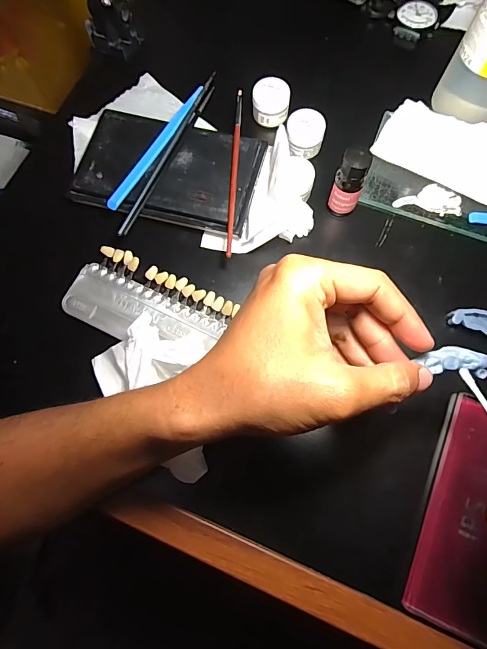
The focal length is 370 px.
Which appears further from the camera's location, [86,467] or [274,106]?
[274,106]

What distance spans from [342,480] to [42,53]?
615 millimetres

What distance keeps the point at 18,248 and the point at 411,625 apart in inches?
17.10

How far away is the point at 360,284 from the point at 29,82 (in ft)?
1.736

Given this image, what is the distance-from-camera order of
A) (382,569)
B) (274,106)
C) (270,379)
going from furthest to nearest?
(274,106)
(382,569)
(270,379)

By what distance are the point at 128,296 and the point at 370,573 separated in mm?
265

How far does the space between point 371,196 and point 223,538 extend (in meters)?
0.297

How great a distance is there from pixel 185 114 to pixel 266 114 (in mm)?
74

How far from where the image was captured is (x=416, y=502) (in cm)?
26.3

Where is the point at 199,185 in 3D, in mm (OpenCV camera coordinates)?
(-37, -116, 312)

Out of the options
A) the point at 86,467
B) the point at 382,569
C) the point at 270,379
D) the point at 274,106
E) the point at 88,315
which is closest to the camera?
the point at 270,379

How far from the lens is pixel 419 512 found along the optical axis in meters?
0.260

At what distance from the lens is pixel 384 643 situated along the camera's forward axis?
23.6cm

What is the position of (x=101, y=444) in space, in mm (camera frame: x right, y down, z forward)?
(-72, 61, 190)

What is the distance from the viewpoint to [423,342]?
0.199 m

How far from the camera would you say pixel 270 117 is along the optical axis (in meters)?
0.344

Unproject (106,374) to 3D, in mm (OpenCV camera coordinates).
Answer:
(-103, 38, 282)

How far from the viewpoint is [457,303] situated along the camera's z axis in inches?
11.86

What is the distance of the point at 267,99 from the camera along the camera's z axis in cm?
33.5

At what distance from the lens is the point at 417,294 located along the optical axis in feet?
1.007

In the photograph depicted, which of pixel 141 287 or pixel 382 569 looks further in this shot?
pixel 141 287

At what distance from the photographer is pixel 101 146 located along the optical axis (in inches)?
12.81

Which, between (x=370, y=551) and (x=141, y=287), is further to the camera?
(x=141, y=287)
